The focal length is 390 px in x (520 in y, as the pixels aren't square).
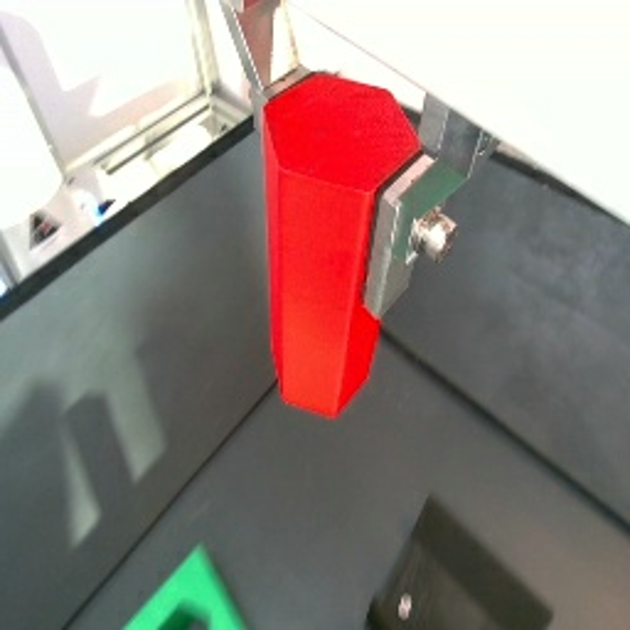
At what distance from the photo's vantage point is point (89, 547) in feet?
1.22

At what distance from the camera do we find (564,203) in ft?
1.35

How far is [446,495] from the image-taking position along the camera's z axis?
0.41 meters

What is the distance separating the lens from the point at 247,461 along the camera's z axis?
440mm

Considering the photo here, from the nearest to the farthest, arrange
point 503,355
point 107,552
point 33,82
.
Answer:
point 107,552 < point 503,355 < point 33,82

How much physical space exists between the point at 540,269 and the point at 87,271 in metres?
0.48

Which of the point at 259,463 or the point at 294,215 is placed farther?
the point at 259,463

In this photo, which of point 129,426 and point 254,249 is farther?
point 254,249

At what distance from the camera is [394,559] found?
0.38 m

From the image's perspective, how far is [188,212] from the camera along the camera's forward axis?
17.04 inches

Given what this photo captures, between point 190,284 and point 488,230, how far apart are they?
0.35 m

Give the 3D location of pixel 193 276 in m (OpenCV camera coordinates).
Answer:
(-0.129, -0.035, 0.434)

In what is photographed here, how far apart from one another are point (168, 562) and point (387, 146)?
0.39 meters

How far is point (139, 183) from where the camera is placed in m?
0.84

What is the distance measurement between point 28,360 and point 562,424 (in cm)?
53.5

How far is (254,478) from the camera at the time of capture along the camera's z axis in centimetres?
43.0

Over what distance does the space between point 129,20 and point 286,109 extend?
863 millimetres

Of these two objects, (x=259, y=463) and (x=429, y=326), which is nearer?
(x=259, y=463)

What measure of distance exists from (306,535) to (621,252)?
0.39 meters

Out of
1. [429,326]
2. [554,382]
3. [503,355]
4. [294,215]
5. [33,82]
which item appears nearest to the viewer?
[294,215]

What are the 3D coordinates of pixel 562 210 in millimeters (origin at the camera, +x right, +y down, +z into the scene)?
(275, -87, 412)

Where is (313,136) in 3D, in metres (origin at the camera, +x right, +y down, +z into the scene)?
(0.002, -0.041, 0.116)

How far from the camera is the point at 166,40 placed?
33.79 inches
